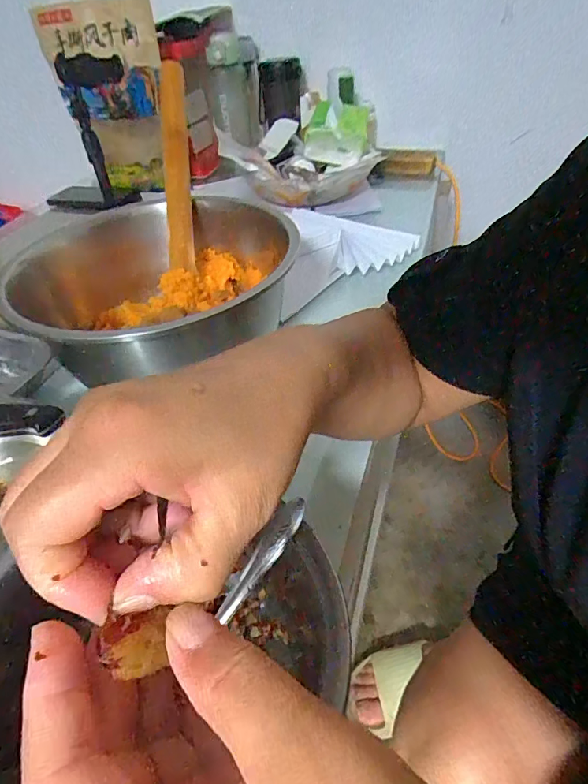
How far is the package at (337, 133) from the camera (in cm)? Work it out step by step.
Endpoints: (304, 133), (368, 133)
Real size ~ 10.3 cm
Apparent size = 368 - 304 = 64 px
Focal length ~ 460 px
Depth = focal length * real size / apparent size = 460 * 10.3 / 64 = 74.0 cm
